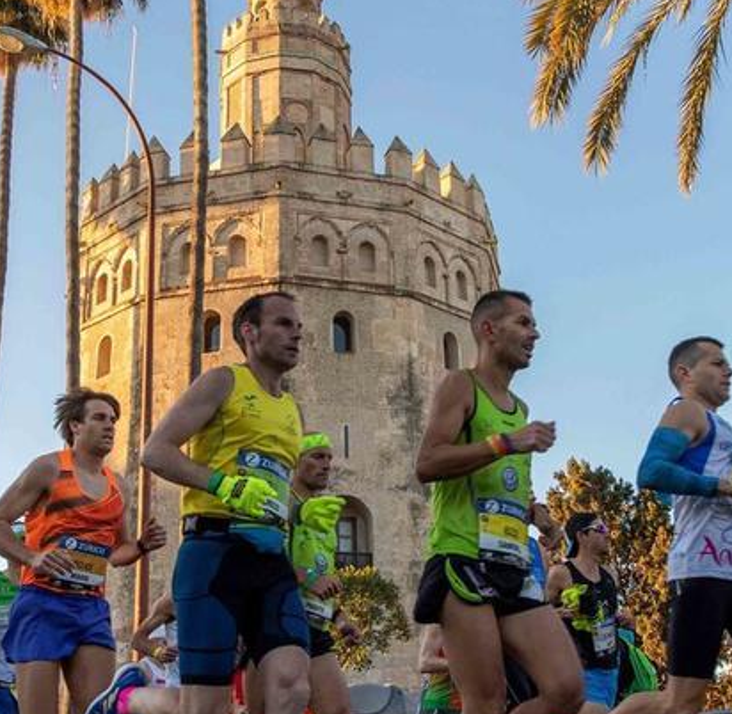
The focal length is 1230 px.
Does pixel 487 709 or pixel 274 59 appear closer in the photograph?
pixel 487 709

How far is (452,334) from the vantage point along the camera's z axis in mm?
44209

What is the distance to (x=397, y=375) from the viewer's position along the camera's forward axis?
41.4 m

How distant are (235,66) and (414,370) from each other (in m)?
15.0

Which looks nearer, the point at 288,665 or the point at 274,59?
the point at 288,665

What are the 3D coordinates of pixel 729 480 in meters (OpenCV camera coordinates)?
(1.56, 0.53, 5.32)

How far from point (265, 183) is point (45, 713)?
37.5 meters

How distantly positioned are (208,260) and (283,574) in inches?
1492

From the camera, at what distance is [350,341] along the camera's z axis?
42.0 meters

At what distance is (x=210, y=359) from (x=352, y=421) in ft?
16.8

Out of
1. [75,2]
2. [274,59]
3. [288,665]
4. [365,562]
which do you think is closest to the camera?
[288,665]

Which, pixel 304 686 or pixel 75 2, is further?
pixel 75 2

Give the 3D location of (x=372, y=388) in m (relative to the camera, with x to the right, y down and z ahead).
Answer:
(0.20, 1.04, 41.10)

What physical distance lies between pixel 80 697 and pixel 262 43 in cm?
4420

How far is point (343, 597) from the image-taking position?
1316 inches

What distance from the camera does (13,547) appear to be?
5.92 m

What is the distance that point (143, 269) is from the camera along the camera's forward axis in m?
42.7

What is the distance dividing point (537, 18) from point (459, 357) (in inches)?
1105

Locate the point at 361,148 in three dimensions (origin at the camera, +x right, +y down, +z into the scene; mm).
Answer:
(-166, -7520, 44469)

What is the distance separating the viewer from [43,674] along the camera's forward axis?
19.4 ft

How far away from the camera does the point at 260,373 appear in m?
5.14

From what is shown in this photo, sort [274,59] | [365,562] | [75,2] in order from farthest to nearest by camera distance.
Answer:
[274,59], [365,562], [75,2]

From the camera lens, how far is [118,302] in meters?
43.5
